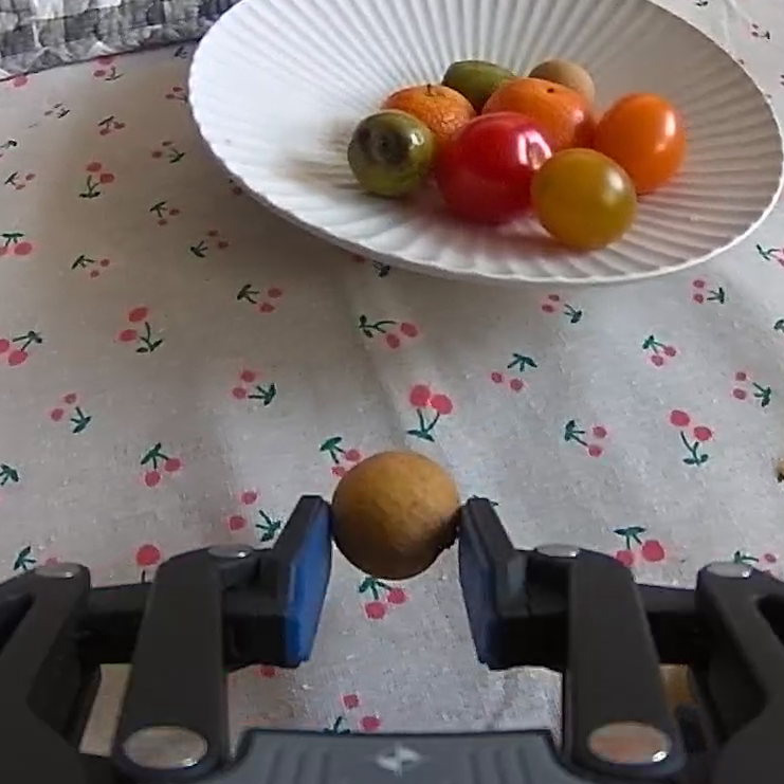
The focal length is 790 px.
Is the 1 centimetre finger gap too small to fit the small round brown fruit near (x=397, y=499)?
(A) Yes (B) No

A

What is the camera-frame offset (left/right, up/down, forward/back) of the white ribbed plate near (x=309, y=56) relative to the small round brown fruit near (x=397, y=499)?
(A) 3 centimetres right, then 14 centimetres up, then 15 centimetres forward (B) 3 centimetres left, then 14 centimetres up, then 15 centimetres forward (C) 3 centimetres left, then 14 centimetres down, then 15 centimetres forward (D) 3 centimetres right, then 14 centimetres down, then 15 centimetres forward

B

